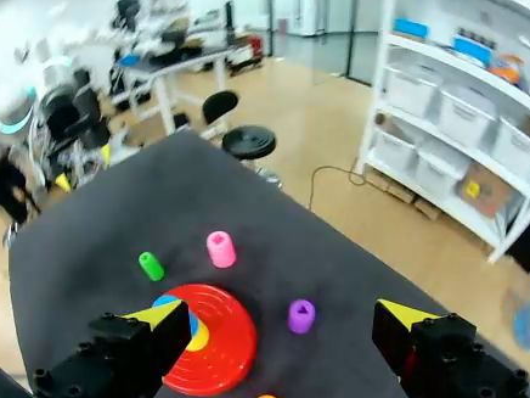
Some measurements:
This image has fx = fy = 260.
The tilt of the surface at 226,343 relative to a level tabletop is 1°.
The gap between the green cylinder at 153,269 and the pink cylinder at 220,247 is 8.4 centimeters.
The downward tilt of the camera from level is 44°.
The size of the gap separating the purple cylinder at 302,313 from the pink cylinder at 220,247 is 13.2 centimeters.
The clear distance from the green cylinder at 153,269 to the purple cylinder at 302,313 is 21.9 centimeters.
